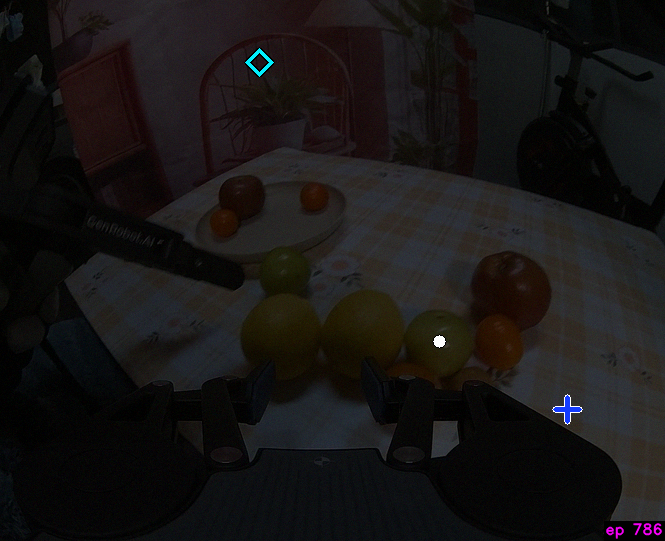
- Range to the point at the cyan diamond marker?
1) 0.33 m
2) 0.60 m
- 2
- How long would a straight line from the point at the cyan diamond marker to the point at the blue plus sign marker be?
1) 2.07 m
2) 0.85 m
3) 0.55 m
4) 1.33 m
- 2
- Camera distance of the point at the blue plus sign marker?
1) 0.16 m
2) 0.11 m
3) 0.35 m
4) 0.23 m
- 1
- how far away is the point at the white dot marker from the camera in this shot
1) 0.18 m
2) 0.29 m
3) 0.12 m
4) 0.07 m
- 1
